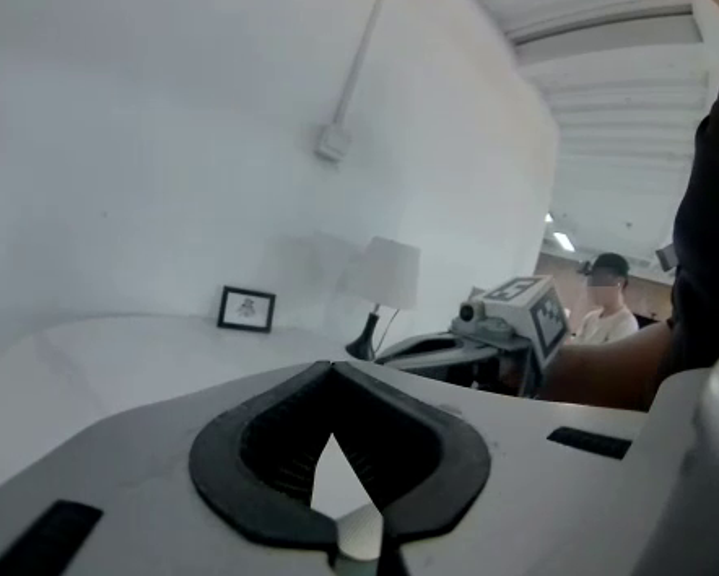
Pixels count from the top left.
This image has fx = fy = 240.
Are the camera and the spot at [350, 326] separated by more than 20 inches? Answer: Yes
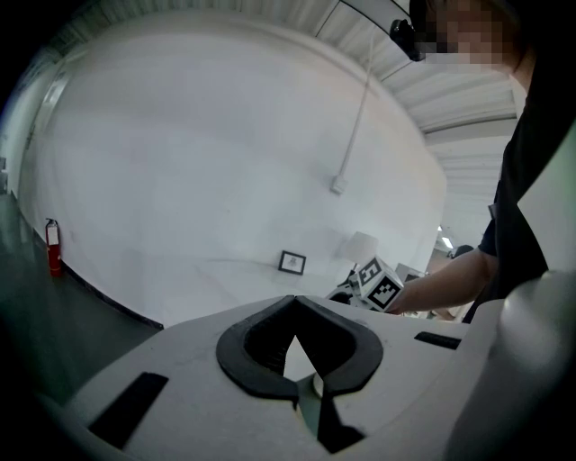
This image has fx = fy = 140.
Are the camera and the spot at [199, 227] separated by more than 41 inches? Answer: No
